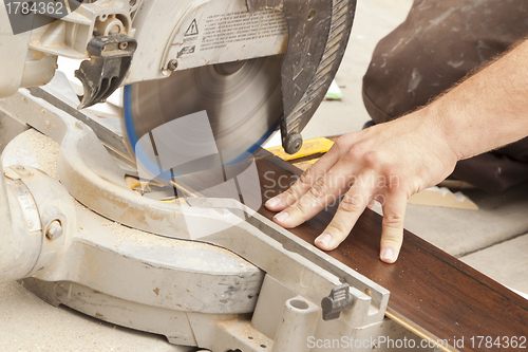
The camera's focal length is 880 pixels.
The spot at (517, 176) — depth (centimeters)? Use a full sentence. From the lens, the spot at (517, 176) is about 142.0 centimeters away.
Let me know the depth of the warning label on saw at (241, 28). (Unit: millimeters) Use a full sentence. Looking through the camera, the warning label on saw at (241, 28) is about 967 millimeters away.
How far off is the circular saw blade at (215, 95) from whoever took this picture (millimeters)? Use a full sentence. From where the picture was taken, the circular saw blade at (215, 95) is about 1075 millimeters away.
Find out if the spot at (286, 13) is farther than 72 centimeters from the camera Yes.
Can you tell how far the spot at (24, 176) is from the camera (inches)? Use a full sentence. The camera sees the spot at (24, 176) at a depth of 36.0 inches.
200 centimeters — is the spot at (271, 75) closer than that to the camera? Yes.
